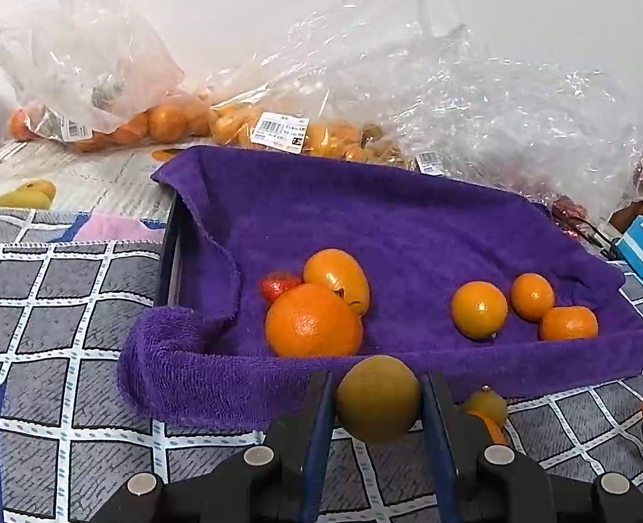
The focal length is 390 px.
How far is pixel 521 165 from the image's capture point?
37.3 cm

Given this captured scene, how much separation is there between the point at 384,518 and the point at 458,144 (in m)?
0.35

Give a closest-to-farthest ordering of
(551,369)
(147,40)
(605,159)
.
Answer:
(551,369)
(147,40)
(605,159)

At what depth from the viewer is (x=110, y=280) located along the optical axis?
7.65 inches

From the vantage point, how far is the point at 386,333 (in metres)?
0.21

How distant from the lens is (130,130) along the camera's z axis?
0.34m

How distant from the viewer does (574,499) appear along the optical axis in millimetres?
56

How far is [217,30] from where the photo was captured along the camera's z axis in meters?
0.39

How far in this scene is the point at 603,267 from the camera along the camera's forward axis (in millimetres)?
262

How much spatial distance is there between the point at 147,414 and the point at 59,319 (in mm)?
79

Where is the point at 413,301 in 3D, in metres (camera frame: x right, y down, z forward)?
(0.057, 0.025, 0.235)

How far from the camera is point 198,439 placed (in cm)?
13.9

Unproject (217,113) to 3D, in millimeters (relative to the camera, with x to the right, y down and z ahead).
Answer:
(-115, -158, 388)

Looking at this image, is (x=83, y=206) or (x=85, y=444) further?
(x=83, y=206)

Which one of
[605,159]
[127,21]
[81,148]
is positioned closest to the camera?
[127,21]

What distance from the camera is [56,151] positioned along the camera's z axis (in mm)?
308

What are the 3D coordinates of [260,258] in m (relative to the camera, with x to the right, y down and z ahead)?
(-0.037, -0.002, 0.237)

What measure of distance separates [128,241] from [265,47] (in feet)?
0.86

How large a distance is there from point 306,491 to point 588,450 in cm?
18.6

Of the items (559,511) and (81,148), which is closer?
(559,511)

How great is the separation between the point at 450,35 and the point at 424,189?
245 millimetres

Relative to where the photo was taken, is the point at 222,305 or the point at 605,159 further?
the point at 605,159

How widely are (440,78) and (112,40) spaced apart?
332mm
